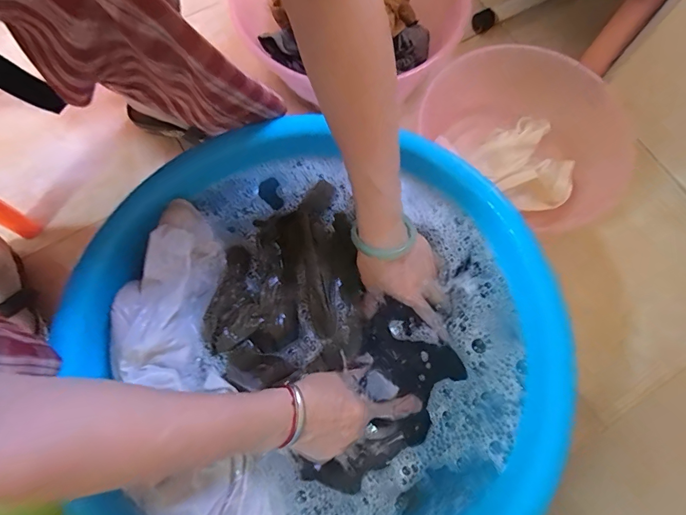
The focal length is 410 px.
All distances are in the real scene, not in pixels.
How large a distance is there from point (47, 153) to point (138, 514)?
21.94 inches

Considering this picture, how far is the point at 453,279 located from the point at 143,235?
0.345 meters

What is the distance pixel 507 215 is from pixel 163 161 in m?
0.523

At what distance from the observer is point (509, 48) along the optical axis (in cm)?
61.7

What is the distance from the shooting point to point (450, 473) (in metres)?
0.390

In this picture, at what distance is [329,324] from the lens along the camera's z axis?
429mm

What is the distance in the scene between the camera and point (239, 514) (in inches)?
14.93

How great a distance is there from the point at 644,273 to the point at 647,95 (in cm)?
42.3

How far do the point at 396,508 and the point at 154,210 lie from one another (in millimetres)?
394

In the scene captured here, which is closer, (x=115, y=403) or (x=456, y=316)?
(x=115, y=403)

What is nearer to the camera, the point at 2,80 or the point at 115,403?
the point at 115,403

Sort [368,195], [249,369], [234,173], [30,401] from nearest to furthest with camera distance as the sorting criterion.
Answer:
[30,401] → [368,195] → [249,369] → [234,173]

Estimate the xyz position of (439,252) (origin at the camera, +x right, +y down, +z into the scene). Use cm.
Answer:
(11.1, -0.6, 45.8)

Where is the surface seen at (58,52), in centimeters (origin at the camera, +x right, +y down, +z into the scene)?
(-20.2, -14.6, 29.6)

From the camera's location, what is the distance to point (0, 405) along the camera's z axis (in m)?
0.233

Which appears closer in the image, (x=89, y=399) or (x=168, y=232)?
(x=89, y=399)

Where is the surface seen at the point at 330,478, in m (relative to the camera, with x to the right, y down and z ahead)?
(-0.011, 0.217, 0.401)

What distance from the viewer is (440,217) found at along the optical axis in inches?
18.14

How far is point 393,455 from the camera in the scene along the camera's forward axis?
400 millimetres

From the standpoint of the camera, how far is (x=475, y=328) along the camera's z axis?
17.01 inches

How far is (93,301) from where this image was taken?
42.2cm

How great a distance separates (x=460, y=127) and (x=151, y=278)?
1.931 feet

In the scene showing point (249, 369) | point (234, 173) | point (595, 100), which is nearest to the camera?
point (249, 369)
